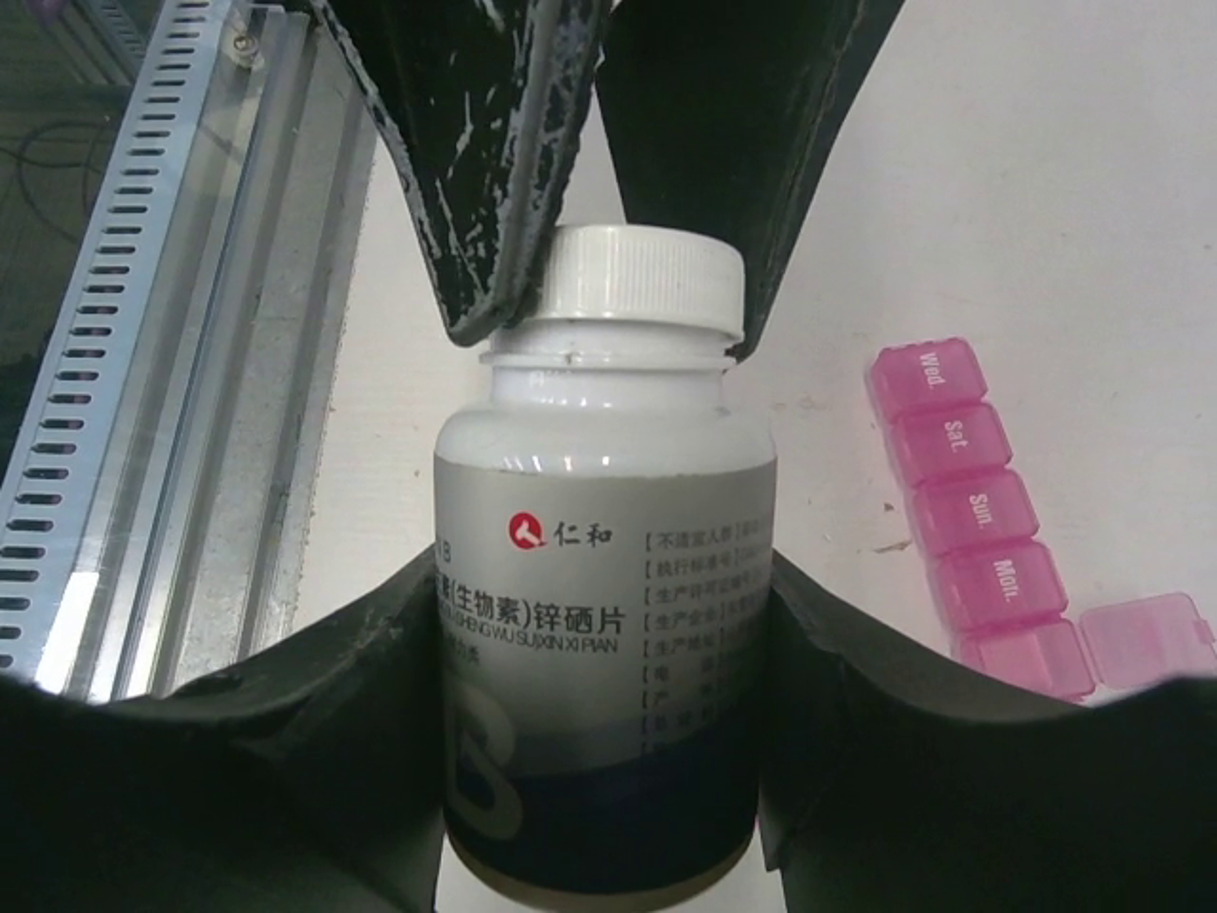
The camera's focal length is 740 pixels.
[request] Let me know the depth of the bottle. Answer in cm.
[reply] Around 8.9 centimeters.
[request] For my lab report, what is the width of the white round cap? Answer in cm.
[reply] 1.2 centimeters
